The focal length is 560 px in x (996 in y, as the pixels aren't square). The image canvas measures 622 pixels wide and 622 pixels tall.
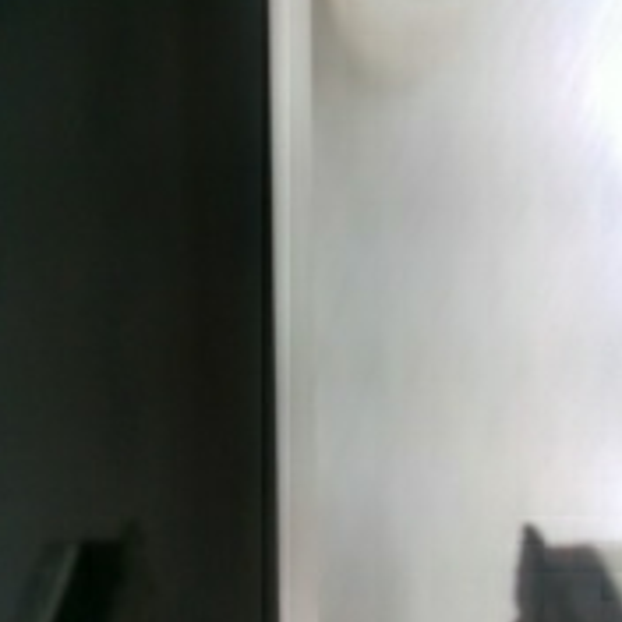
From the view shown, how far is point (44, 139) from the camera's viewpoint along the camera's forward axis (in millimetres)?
118

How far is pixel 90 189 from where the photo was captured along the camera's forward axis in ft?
0.387

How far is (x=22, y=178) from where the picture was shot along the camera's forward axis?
118 mm

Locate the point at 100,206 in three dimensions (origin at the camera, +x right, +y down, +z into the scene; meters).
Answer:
(-0.045, -0.013, 0.118)

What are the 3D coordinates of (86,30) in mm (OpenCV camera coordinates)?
(-48, -34, 117)

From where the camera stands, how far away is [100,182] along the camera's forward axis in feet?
0.387

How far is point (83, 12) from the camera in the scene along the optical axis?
11.6 centimetres

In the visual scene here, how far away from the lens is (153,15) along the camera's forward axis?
0.382ft

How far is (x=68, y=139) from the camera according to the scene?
0.118 metres

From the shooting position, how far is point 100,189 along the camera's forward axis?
0.387 ft

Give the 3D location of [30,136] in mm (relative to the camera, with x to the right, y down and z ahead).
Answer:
(-60, -21, 117)

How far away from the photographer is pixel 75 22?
0.382 ft
